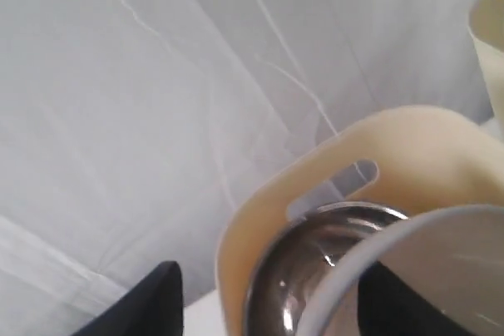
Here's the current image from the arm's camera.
Before grasping the circle bin at pixel (437, 161), should you move the gripper right?
Yep.
From the fingertips, how far forward (along the gripper axis) is the circle bin at pixel (437, 161), in centimeters? Number only.
16.0
